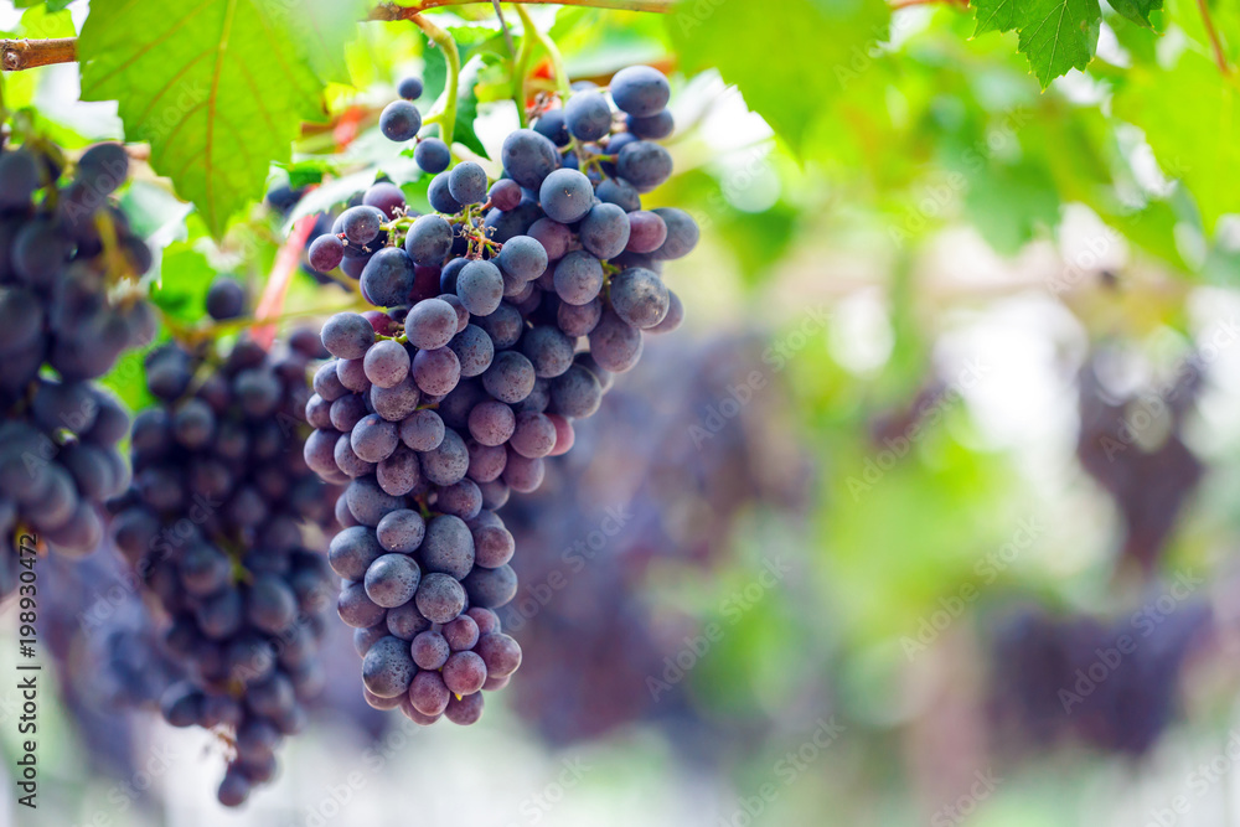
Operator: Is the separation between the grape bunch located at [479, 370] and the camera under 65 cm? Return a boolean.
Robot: true
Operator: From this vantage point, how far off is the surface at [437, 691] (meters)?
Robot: It's 0.373 m away.
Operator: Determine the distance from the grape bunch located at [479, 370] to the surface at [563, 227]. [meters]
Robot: 0.057 m
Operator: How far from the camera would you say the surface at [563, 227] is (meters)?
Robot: I'd say 0.392 m.
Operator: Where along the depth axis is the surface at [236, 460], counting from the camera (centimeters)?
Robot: About 49.4 cm.
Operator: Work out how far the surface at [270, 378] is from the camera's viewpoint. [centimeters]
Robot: Somewhere near 49.7 cm.
